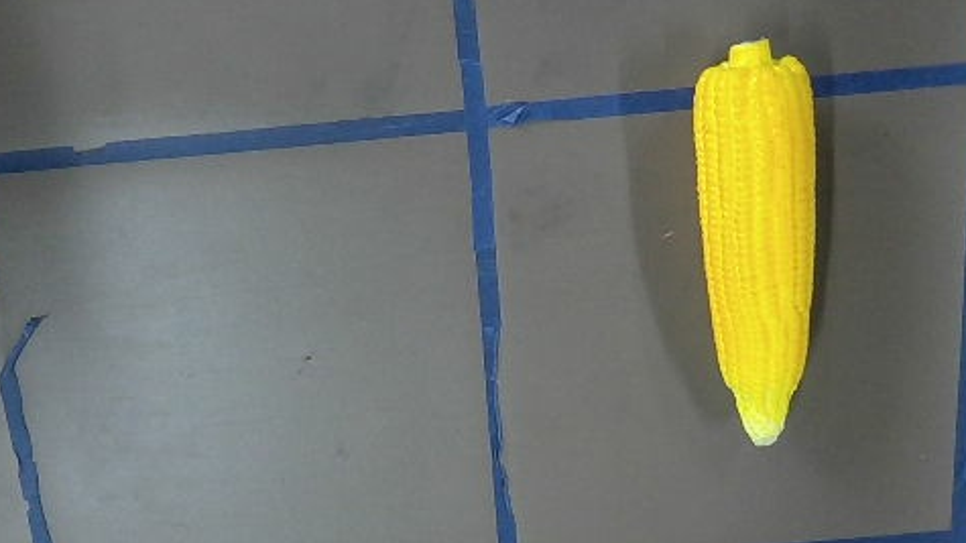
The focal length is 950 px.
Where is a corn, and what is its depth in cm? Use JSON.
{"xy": [755, 137], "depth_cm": 39.8}
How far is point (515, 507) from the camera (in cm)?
49.4
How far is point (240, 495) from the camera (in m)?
0.491
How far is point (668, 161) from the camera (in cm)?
44.6
